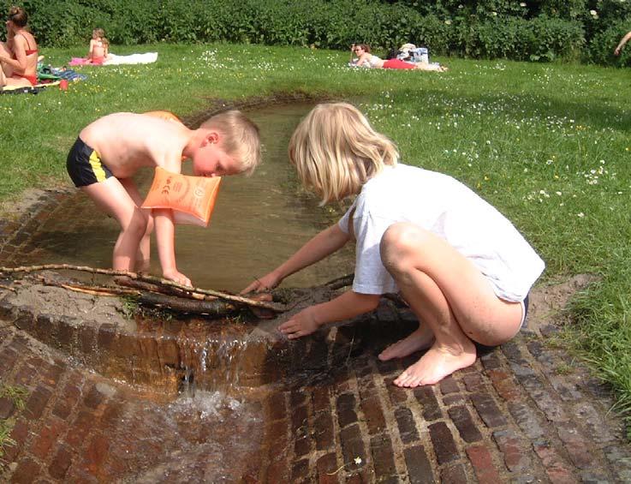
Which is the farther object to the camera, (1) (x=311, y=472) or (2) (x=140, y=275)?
(2) (x=140, y=275)

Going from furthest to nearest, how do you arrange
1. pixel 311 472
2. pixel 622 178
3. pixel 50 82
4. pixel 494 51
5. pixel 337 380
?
1. pixel 494 51
2. pixel 50 82
3. pixel 622 178
4. pixel 337 380
5. pixel 311 472

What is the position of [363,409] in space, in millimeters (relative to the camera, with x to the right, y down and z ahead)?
(221, 769, 3422)

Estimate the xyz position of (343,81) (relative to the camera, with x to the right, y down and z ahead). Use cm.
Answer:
(55, -311, 1444)

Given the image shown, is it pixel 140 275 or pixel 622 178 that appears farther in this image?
pixel 622 178

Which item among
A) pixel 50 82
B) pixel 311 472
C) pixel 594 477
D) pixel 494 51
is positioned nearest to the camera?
pixel 594 477

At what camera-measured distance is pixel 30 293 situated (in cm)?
413

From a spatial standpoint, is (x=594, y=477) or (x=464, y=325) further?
(x=464, y=325)

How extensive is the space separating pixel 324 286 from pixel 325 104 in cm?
128

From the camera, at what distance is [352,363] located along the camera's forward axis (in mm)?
3891

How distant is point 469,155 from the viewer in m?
7.58

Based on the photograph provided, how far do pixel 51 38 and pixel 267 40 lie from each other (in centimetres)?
635

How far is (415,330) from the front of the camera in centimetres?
397

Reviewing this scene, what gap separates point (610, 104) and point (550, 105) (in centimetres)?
139

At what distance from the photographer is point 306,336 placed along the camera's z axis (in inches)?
157

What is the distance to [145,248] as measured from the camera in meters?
5.31

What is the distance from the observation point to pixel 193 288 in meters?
4.01

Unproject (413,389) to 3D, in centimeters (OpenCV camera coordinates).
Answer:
(46, 68, 344)

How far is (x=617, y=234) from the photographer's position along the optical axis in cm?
485

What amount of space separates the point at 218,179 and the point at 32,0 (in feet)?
69.2

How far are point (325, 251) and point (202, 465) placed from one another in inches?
49.0

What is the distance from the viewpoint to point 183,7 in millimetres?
22906

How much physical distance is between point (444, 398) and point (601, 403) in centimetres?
66
